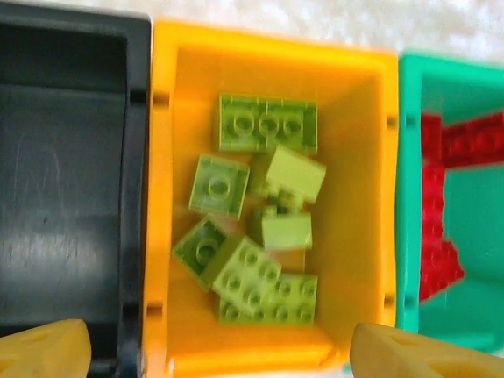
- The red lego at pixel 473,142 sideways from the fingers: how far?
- Estimate: 164mm right.
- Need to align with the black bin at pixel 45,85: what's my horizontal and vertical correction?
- 103mm left and 51mm up, roughly.
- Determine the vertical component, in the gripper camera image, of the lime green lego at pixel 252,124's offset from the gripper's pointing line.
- 28mm up relative to the gripper axis.
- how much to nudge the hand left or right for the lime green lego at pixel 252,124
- Approximately 19mm right.
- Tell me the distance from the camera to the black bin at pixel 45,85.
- 200mm.
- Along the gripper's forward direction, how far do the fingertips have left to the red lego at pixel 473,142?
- Roughly 150mm.
